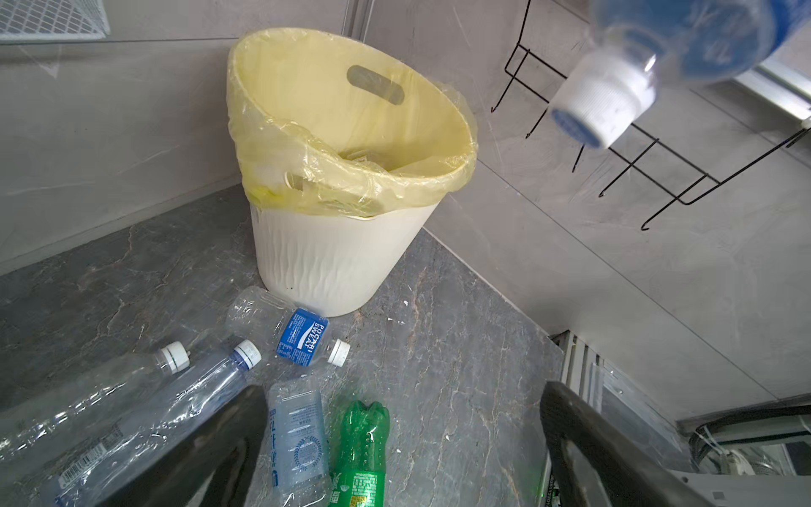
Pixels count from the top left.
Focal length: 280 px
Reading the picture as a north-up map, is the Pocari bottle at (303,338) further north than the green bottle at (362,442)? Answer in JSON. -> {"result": "yes"}
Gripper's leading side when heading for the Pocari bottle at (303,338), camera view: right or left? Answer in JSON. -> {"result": "left"}
